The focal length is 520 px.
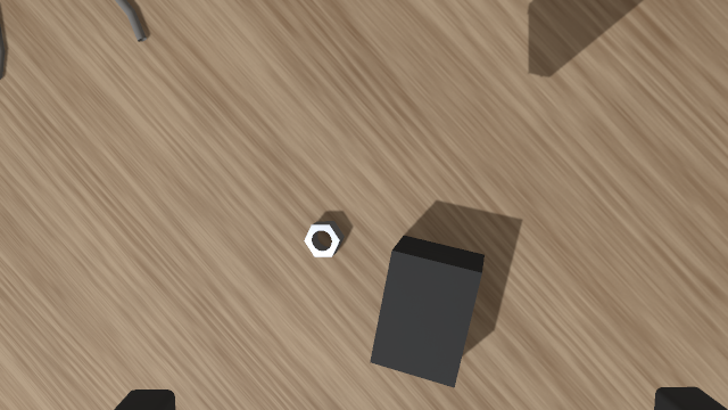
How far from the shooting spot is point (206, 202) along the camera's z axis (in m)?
0.221

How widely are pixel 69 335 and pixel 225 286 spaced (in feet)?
0.306

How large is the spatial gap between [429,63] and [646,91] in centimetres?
7.3

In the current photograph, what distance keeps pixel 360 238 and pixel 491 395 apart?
3.18 inches

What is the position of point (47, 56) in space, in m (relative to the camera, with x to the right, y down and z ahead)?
(-0.140, -0.065, 0.229)

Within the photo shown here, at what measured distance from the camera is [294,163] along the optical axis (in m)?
0.208

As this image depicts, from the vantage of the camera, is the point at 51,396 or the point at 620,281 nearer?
the point at 620,281

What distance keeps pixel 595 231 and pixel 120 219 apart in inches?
7.83

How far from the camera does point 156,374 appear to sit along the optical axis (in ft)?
0.806

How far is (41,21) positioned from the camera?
0.226 metres

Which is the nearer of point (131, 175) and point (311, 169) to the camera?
point (311, 169)

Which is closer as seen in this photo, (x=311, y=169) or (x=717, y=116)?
(x=717, y=116)

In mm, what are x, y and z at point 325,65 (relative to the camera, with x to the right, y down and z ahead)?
(-14, -53, 197)

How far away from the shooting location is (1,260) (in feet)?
0.845

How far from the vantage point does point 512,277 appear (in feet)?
0.636

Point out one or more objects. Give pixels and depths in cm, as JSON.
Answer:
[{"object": "nut", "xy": [317, 245], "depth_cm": 20.8}, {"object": "block", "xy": [427, 309], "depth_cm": 18.1}]

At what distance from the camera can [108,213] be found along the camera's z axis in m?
0.236

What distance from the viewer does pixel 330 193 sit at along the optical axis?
0.206 m
